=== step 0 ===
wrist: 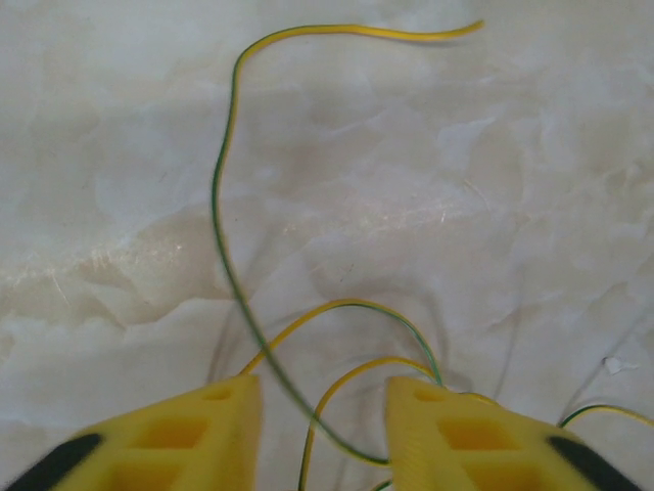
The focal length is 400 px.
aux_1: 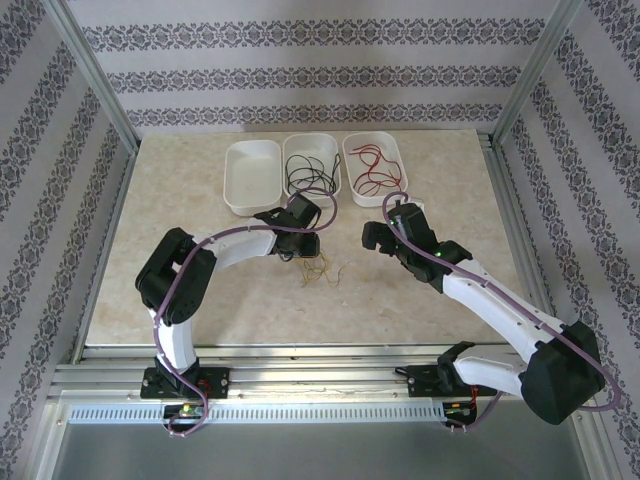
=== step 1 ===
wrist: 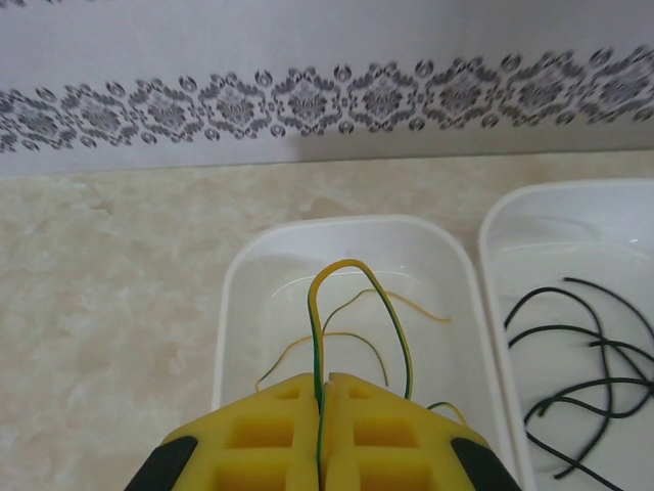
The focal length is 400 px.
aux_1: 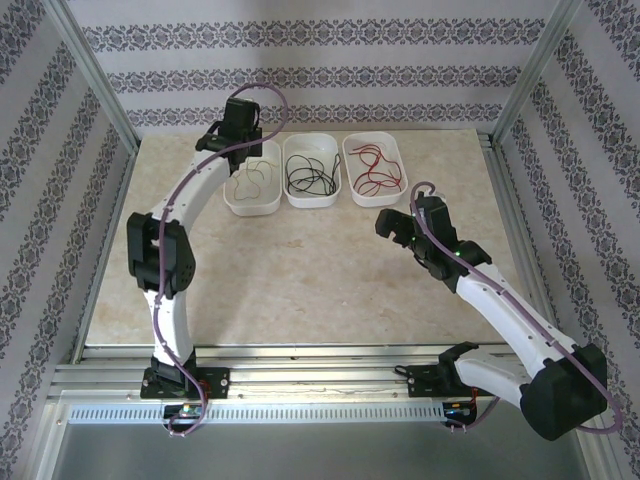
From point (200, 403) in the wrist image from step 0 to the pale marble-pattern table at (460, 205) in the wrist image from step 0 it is 95 millimeters.
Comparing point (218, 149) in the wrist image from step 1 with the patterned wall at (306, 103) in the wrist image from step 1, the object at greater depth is point (218, 149) in the wrist image from step 1.
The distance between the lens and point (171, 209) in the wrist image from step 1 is 380 millimeters.
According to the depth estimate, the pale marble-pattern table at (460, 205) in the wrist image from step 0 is 127 millimeters from the camera.
